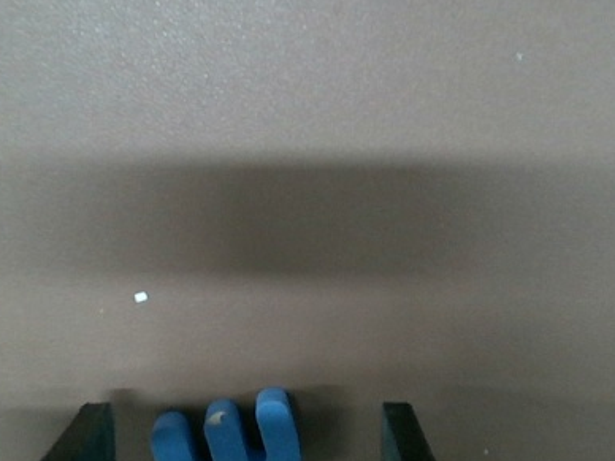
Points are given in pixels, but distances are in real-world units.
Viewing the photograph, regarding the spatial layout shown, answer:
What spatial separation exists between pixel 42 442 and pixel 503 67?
0.15 metres

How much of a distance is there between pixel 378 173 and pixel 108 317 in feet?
0.26

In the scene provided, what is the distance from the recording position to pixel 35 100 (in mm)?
146

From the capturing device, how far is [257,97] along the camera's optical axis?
0.15 meters

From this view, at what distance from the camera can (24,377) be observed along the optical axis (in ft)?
0.53

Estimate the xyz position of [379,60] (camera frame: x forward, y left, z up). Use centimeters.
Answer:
(15.1, -1.8, 4.2)

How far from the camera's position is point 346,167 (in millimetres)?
155

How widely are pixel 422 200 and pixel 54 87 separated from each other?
96 millimetres

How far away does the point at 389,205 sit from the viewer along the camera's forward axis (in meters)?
0.16

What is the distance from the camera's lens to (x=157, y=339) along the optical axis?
0.16m

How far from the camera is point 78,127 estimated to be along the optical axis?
148 millimetres

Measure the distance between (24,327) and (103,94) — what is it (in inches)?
2.51

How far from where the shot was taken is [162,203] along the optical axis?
15.4cm

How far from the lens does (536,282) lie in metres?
0.17

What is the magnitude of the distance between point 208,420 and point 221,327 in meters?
0.02

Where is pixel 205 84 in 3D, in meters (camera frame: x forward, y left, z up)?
(0.149, 0.025, 0.036)

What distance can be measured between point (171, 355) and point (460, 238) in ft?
0.27

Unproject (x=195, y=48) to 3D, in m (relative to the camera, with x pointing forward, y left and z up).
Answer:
(0.147, 0.027, 0.045)
